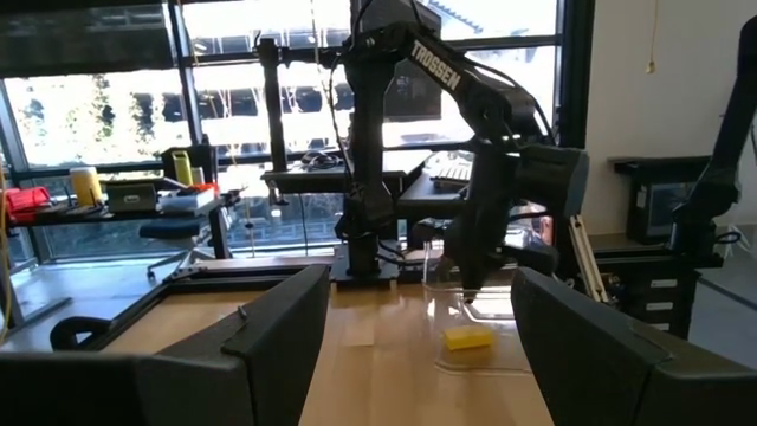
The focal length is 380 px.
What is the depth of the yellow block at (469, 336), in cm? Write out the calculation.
Real size ≈ 7.1 cm
Opposite edges: (443, 340), (494, 334)
Size in the image = √((494 − 443)² + (340 − 334)²) = 51 px
Depth = focal length × real size ÷ size in the image = 380 × 7.1 ÷ 51 = 52.9 cm
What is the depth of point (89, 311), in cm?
259.3
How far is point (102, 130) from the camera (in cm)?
326.0
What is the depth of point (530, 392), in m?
0.423
